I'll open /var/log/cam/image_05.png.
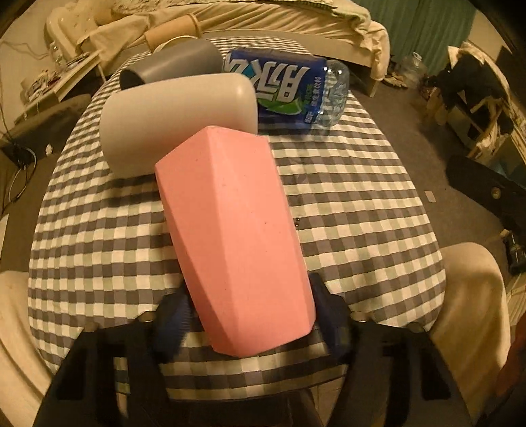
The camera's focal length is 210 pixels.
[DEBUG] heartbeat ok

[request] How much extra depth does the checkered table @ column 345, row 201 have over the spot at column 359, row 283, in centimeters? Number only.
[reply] 3.0
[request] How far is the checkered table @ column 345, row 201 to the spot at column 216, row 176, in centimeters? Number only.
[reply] 11.2
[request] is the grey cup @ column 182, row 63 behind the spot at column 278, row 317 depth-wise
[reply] yes
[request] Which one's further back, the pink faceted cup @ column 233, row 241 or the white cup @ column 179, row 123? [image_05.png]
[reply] white cup
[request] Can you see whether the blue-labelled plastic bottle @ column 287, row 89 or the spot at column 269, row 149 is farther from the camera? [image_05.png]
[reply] blue-labelled plastic bottle @ column 287, row 89
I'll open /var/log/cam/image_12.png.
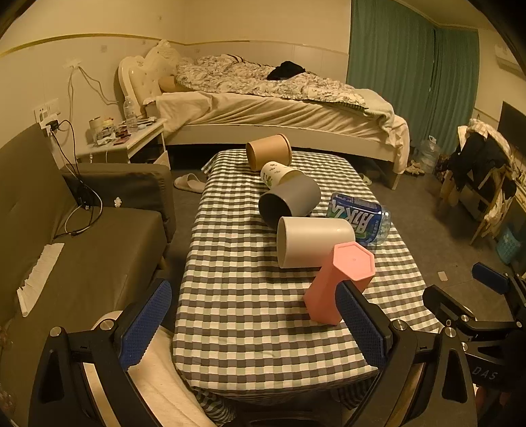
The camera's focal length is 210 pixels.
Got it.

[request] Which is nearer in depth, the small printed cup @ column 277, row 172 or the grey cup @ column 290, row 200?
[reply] grey cup
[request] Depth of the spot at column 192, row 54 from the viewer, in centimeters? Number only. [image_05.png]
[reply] 15.9
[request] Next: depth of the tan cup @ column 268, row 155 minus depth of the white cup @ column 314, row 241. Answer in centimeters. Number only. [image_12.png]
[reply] 20.8
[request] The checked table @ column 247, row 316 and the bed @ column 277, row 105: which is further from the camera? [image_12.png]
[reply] bed
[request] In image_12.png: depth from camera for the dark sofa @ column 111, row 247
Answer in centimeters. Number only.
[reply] 52.8
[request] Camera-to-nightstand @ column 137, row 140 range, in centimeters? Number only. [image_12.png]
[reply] 84.6
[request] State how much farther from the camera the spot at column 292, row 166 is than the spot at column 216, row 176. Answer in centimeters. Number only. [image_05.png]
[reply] 8.6
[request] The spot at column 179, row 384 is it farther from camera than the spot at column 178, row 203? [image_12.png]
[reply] no
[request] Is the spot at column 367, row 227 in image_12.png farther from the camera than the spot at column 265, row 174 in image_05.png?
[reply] yes
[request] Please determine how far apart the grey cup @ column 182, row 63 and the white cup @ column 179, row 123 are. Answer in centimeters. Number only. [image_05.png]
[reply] 10.6
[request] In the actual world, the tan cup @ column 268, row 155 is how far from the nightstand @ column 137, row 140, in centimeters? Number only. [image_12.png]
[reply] 76.4
